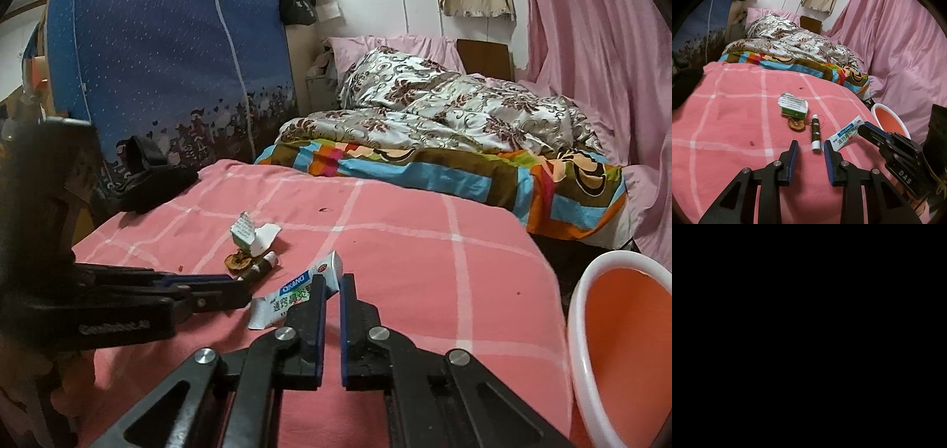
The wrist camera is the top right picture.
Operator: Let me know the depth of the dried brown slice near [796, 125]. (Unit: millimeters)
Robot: 143 millimeters
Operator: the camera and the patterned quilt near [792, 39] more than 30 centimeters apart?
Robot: yes
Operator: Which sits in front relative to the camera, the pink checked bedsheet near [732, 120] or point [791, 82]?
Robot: the pink checked bedsheet near [732, 120]
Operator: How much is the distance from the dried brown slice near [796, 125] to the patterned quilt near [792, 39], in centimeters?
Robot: 102.8 centimeters
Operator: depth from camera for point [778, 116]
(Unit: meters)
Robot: 0.151 meters
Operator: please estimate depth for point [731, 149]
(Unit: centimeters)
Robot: 9.1 centimeters
